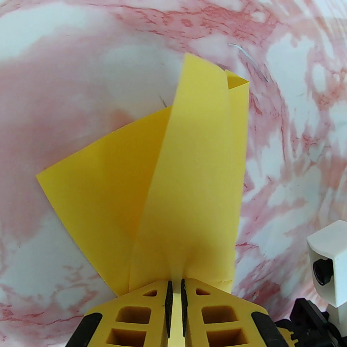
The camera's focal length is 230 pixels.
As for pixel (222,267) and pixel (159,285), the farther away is pixel (222,267).
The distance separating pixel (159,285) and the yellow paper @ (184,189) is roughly 1.5 inches.
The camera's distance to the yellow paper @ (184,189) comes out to 3.4 inches.
